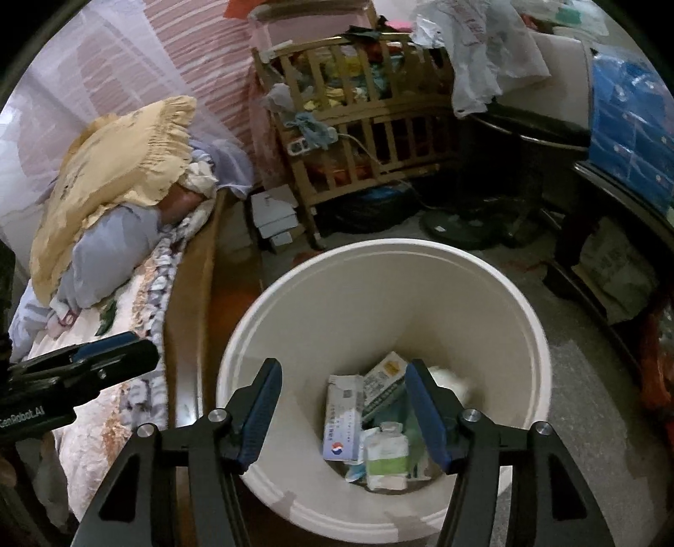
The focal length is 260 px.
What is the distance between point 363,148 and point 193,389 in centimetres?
93.8

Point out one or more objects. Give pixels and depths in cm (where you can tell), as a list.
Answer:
- bucket (379, 261): 27.4 cm
- blurred white toy (453, 381)

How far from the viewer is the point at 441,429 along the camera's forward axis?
0.072 meters

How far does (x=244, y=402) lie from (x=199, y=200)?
19.46 inches

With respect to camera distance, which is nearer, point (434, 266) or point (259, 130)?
point (434, 266)

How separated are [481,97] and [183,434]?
2.942ft

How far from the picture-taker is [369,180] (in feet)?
3.112

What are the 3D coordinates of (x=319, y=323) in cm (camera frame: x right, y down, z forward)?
(-2.3, 3.1, 30.1)

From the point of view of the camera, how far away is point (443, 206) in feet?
3.446

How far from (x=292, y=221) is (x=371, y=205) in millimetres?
331

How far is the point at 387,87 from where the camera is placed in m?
0.699

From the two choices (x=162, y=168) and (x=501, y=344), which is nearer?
(x=501, y=344)

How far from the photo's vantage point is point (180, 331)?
25.7cm

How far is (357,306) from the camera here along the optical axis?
12.25 inches

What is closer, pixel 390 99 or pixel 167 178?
pixel 167 178

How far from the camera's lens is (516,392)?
6.40 inches

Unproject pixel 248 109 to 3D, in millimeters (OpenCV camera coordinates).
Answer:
(-506, -1048, 1098)

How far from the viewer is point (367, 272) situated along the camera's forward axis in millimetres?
284
